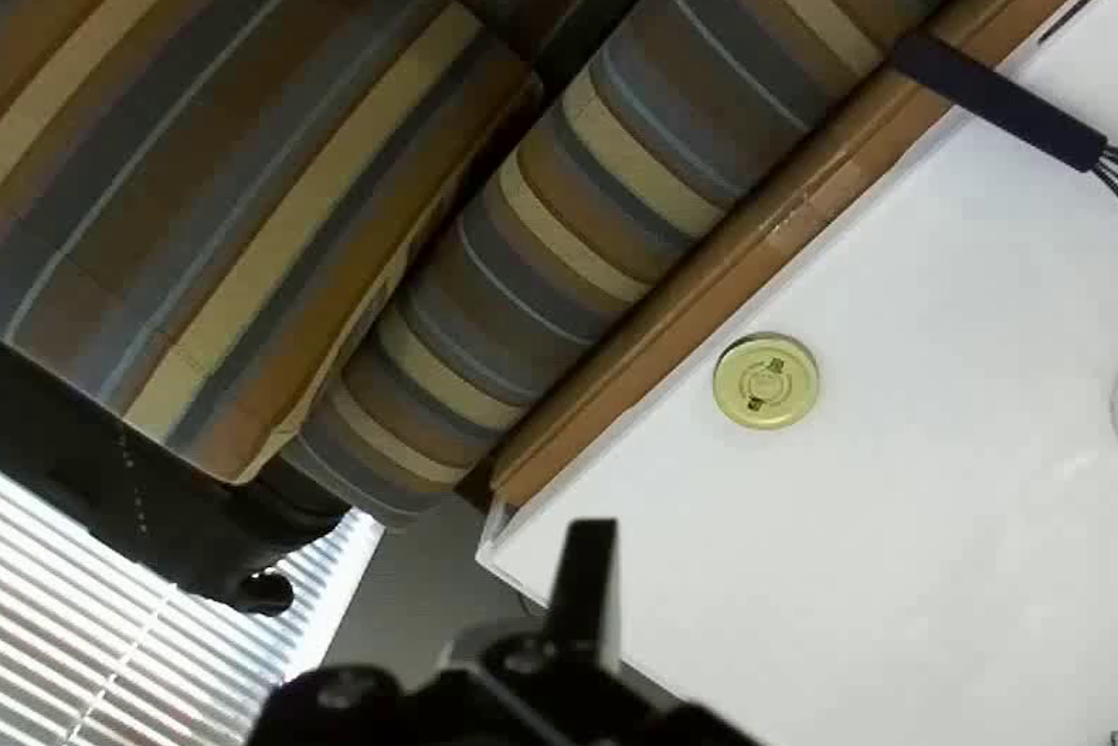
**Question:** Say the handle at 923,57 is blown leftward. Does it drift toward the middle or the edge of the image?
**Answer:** the middle

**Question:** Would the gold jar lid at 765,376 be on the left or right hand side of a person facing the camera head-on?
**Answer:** left

